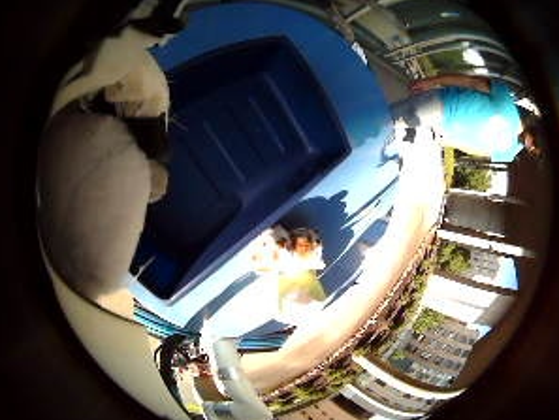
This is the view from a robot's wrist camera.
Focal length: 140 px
Query: What distance is there between pixel [407, 183] and pixel [172, 123] in metres?
Result: 3.579
Query: Camera distance of pixel [294, 183] in metres?
Result: 0.224
Query: closer one? pixel [367, 226] / pixel [202, 181]
Result: pixel [202, 181]
Query: Compute the depth of pixel [264, 264] in camera coordinates. (Unit: metres)
Result: 0.233
Query: Which one's nearer, pixel [211, 247] or pixel [407, 183]?
Result: pixel [211, 247]
Query: Depth reading at pixel [172, 123] in metres?
Result: 0.174
Query: How long would a straight line from pixel [211, 247] to pixel [294, 183] be in metres?
Result: 0.162
Query: Taking depth into account, what's the distance between pixel [264, 264] and pixel [202, 181] in metres?
Result: 0.171
